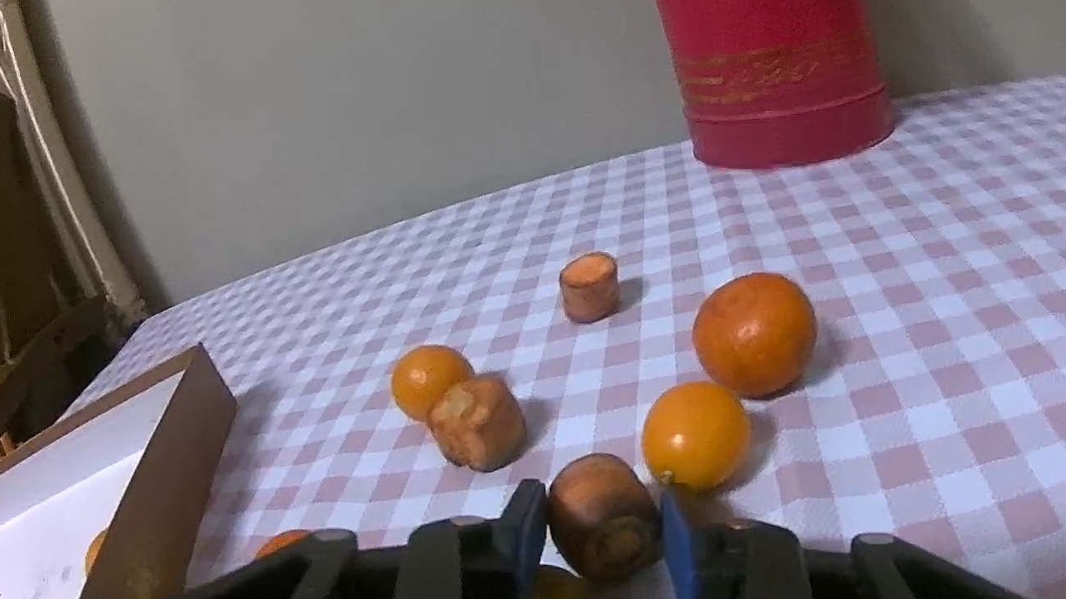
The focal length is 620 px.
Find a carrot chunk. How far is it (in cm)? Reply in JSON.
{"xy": [601, 528], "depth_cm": 13.0}
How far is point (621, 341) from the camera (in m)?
0.262
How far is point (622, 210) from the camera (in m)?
0.394
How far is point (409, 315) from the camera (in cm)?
35.4
